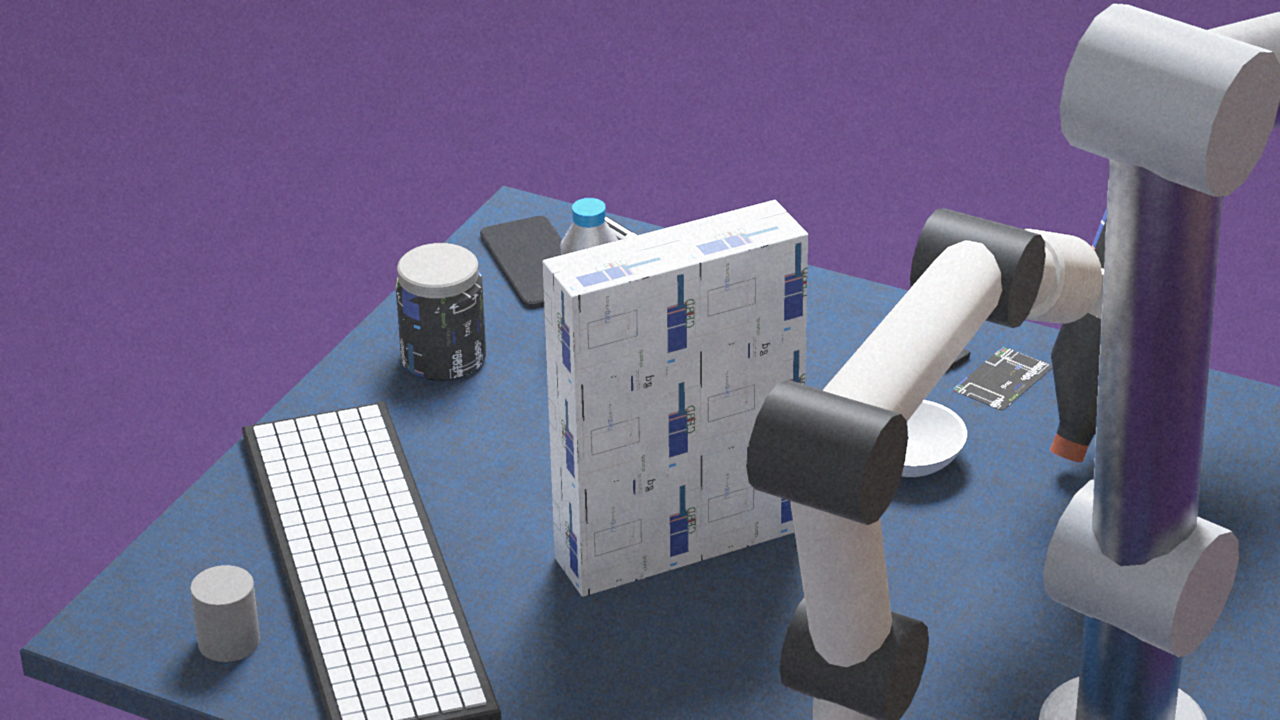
closer to viewer the phone at x=523, y=254 vs the spot at pixel x=1075, y=271	the spot at pixel x=1075, y=271
the cylinder at x=225, y=613 distance to camera	7.6 feet
d(the phone at x=523, y=254, the jar at x=440, y=312)	0.7 feet
true distance the card at x=1002, y=378 to the cylinder at x=225, y=613	2.5 feet
